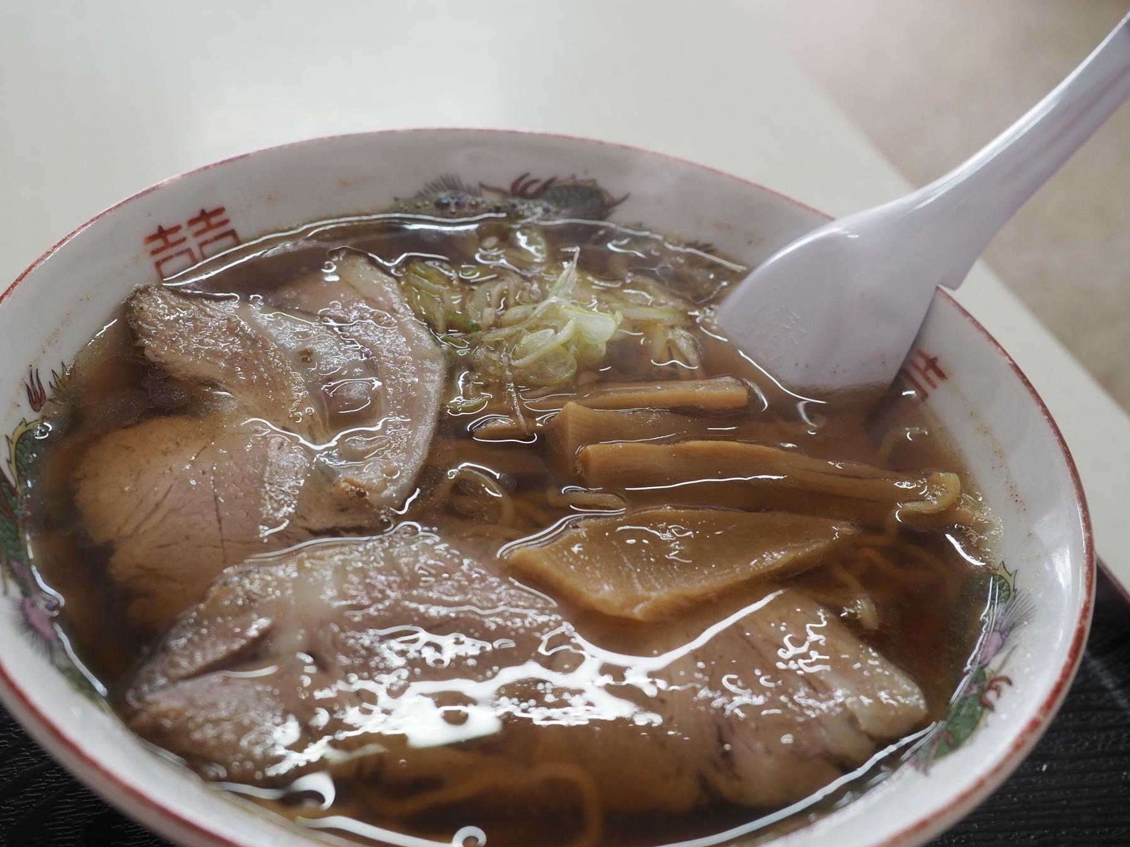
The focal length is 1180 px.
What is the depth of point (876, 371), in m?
0.248
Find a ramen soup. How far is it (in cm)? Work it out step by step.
Location: (501, 540)
Opposite edges: (41, 457), (969, 631)
Apparent span = sqrt((969 - 41)^2 + (631 - 457)^2) = 944 px
Physical span ≈ 16.3 cm
Depth = focal length * physical span / apparent span = 1180 * 16.3 / 944 = 20.4 cm
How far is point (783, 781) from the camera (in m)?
0.183
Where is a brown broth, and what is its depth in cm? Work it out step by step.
Location: (539, 501)
Opposite edges: (56, 433), (969, 577)
Apparent span = sqrt((969 - 56)^2 + (577 - 433)^2) = 924 px
Physical span ≈ 16.9 cm
Depth = focal length * physical span / apparent span = 1180 * 16.9 / 924 = 21.6 cm
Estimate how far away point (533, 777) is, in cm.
18.2
